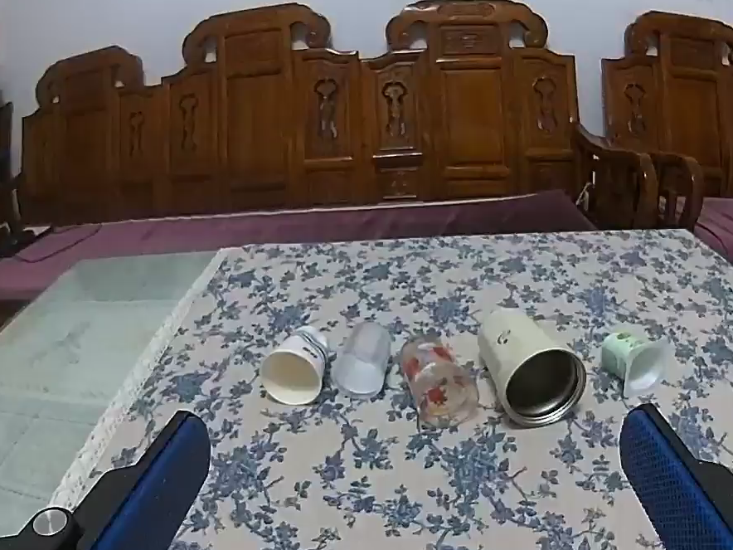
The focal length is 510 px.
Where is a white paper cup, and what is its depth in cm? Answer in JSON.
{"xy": [297, 365], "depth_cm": 54.4}
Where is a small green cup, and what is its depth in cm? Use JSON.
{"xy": [634, 361], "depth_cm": 52.8}
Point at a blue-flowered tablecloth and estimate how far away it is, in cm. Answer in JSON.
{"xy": [434, 535], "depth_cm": 38.7}
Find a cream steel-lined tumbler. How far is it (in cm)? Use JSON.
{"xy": [533, 375], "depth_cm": 51.3}
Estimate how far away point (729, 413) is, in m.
0.486
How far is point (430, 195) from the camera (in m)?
1.625
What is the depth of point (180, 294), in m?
0.825
